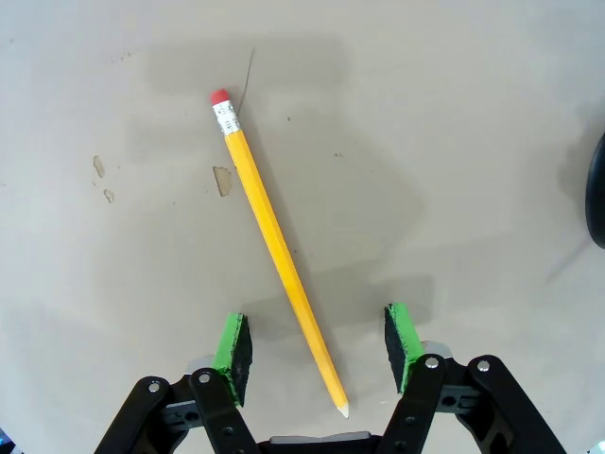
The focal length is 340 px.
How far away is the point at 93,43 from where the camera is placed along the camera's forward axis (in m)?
0.113

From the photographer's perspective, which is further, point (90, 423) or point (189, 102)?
point (90, 423)

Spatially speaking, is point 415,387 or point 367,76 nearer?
point 415,387

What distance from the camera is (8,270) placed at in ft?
0.500

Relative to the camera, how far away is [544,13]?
106mm

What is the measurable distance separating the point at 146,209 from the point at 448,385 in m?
0.136

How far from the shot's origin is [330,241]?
0.477 feet

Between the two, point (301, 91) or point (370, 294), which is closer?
point (301, 91)

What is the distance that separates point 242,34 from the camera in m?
0.116

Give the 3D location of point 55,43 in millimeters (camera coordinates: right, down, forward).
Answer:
(-115, -87, 111)

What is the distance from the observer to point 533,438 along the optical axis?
0.200 ft

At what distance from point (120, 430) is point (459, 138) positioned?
159mm

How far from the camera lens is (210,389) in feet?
0.309

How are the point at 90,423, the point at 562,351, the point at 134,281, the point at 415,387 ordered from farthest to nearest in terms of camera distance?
1. the point at 90,423
2. the point at 562,351
3. the point at 134,281
4. the point at 415,387

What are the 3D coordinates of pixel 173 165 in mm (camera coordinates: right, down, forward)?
(-53, -27, 134)

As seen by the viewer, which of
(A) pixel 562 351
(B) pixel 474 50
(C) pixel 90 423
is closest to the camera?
(B) pixel 474 50

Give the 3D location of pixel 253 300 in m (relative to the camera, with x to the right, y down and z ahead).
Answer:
(-0.022, 0.032, 0.156)

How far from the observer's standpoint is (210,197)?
13.8 centimetres

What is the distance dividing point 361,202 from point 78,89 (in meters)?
0.135

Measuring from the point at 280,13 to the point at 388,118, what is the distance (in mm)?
60

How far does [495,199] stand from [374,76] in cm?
7.7

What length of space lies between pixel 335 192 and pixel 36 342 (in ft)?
0.706

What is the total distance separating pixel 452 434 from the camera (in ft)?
0.647
